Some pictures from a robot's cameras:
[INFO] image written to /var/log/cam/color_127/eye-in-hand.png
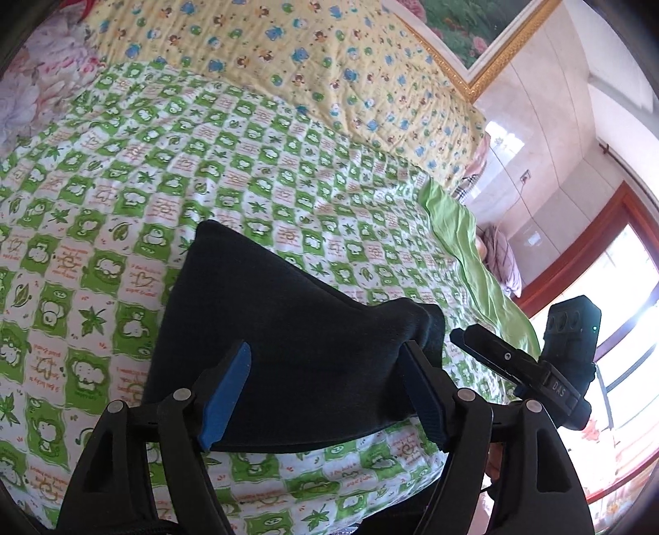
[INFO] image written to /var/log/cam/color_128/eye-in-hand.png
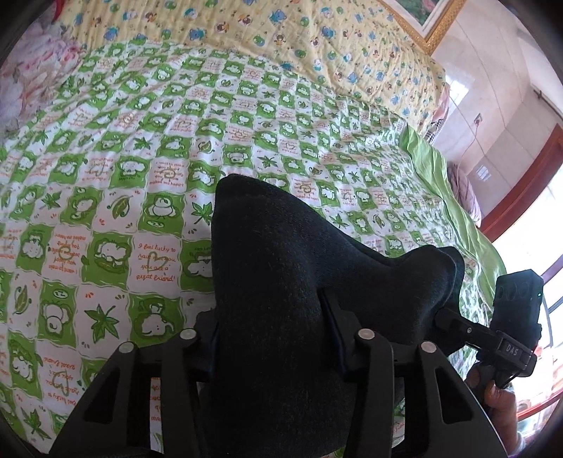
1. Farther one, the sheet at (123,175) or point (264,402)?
sheet at (123,175)
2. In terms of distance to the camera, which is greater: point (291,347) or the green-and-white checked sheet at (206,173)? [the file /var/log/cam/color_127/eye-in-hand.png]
green-and-white checked sheet at (206,173)
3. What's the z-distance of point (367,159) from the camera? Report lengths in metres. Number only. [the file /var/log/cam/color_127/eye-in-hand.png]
0.595
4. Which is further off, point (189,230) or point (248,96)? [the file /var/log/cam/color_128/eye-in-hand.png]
point (248,96)
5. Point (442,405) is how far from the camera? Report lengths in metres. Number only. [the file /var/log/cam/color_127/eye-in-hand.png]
0.069
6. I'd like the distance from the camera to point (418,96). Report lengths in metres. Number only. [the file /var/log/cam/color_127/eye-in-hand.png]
0.579
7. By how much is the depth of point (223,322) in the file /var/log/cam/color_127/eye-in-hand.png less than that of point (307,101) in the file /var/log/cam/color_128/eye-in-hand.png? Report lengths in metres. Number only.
0.257
